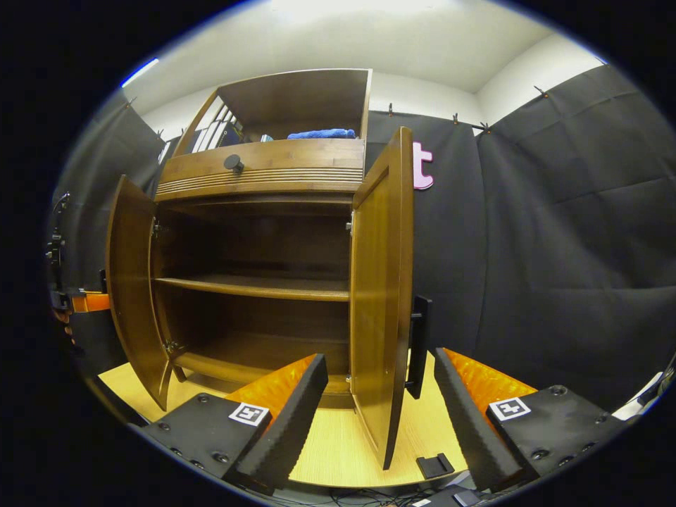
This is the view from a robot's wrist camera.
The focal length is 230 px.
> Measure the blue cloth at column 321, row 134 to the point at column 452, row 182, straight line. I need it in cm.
I'd say 77.5 cm.
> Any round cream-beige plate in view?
No.
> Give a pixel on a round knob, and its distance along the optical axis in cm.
column 233, row 163, 41.2 cm
